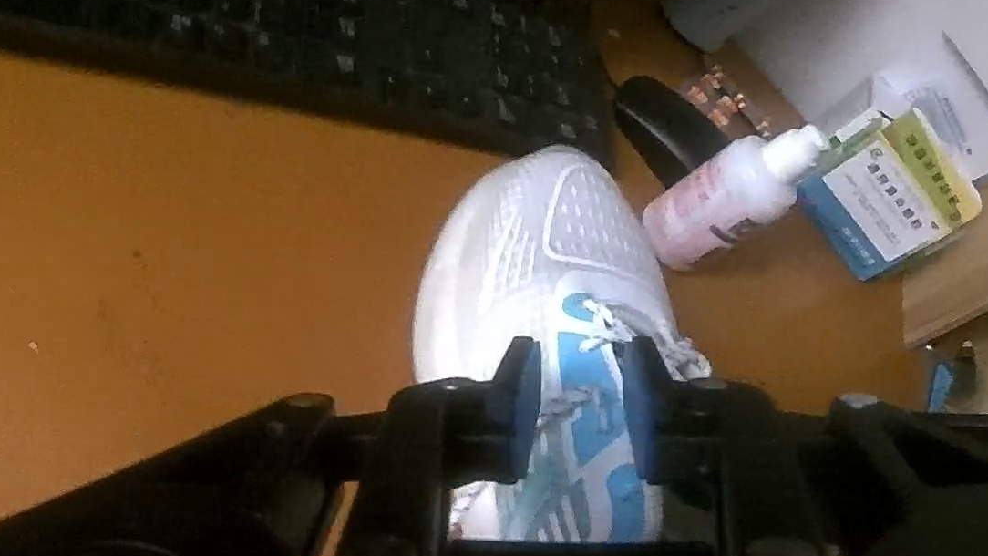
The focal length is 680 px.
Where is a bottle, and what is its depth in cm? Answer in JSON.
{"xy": [714, 199], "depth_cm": 33.4}
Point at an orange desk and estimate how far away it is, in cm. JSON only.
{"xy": [122, 228], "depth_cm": 19.2}
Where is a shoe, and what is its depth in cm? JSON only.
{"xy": [541, 245], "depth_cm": 23.1}
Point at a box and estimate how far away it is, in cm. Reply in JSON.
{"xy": [898, 190], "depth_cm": 46.4}
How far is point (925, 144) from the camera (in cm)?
44.0
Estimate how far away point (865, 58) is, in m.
0.568
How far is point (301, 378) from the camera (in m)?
0.211
